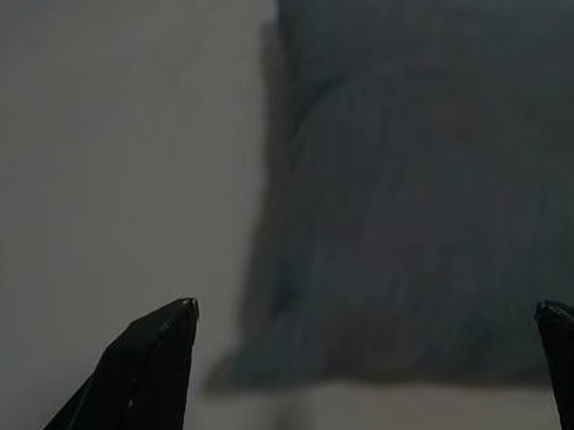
What's the z-distance of the pillow at (x=505, y=178) from the camera?
220 mm
Depth check: which is nearer the camera, the surface at (x=477, y=235) or the surface at (x=91, y=43)?
the surface at (x=477, y=235)
If I'm looking through this camera, how far away is the surface at (x=337, y=116)?
252 mm
